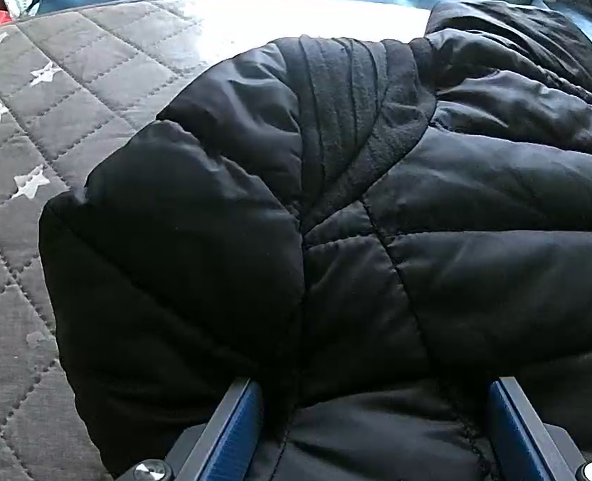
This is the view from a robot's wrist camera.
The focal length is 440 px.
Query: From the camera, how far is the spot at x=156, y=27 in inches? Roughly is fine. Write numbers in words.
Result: sixteen inches
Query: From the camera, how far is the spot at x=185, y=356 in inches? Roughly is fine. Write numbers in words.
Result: five inches
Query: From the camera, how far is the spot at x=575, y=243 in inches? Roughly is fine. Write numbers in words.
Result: five inches
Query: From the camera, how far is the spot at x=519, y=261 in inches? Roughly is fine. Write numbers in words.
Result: five inches
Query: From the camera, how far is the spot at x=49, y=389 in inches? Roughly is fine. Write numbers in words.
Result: eight inches
